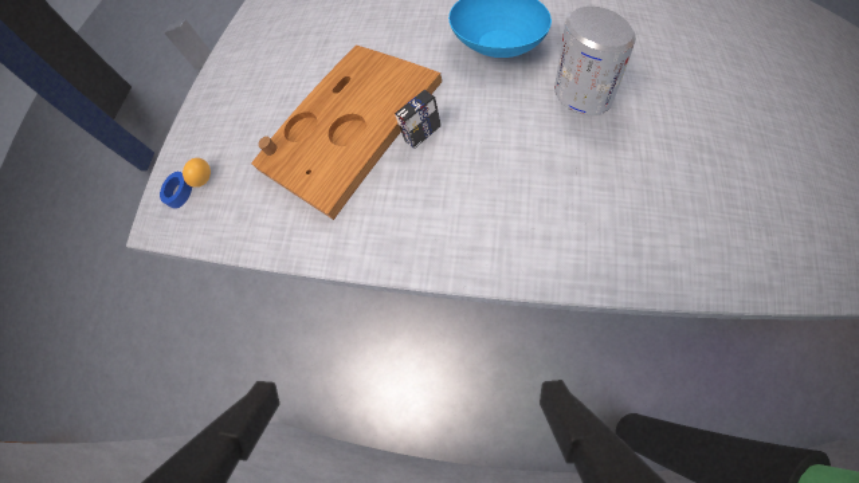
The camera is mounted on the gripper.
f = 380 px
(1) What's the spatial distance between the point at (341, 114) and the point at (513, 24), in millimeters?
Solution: about 261 mm
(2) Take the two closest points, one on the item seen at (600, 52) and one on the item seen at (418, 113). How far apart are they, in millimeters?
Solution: about 142 mm
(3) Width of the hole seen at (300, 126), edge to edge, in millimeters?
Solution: about 46 mm
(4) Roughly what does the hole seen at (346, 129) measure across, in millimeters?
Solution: about 47 mm
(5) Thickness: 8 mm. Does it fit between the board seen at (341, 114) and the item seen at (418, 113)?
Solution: yes
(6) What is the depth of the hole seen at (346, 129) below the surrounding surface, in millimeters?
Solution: about 13 mm
